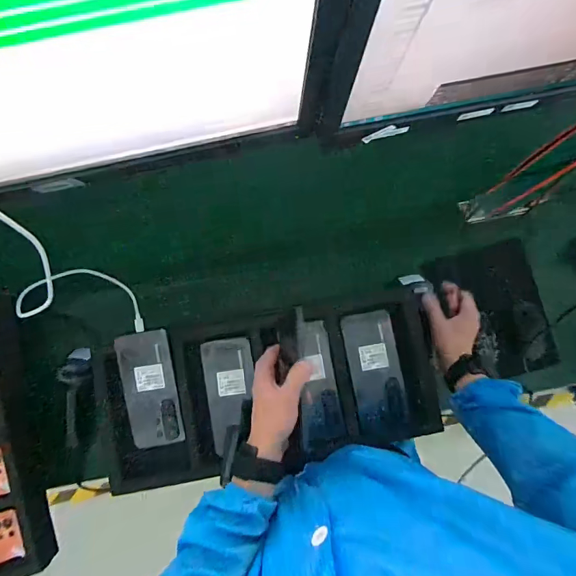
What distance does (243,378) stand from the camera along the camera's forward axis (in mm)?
587

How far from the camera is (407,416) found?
569 millimetres

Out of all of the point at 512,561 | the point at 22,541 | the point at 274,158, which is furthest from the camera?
the point at 22,541

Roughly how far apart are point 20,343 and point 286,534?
583 millimetres

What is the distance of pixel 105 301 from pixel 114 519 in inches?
65.76

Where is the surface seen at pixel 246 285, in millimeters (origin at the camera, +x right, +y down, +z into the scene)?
(-62, -4, 587)

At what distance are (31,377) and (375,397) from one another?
0.595 meters

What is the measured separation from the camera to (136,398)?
0.572 metres

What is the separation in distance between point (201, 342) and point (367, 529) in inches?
13.46

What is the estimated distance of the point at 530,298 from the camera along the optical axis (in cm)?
74.9

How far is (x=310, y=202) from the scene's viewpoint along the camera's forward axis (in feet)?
1.842

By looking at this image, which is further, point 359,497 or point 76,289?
point 76,289

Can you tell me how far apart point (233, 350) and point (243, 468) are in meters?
0.169

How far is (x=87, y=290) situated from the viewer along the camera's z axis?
0.731 metres

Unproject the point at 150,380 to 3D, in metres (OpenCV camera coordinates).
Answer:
(-0.202, 0.137, 0.574)

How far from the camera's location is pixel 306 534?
374 mm

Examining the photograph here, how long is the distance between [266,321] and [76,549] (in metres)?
1.856

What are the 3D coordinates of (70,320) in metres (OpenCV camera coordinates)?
(-0.399, 0.060, 0.714)

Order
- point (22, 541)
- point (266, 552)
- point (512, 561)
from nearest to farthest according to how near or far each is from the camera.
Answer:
point (512, 561)
point (266, 552)
point (22, 541)

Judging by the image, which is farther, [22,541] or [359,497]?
[22,541]

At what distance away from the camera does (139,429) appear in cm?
57.0

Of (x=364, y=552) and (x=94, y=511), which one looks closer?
(x=364, y=552)

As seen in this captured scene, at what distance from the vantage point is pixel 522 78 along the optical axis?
330mm
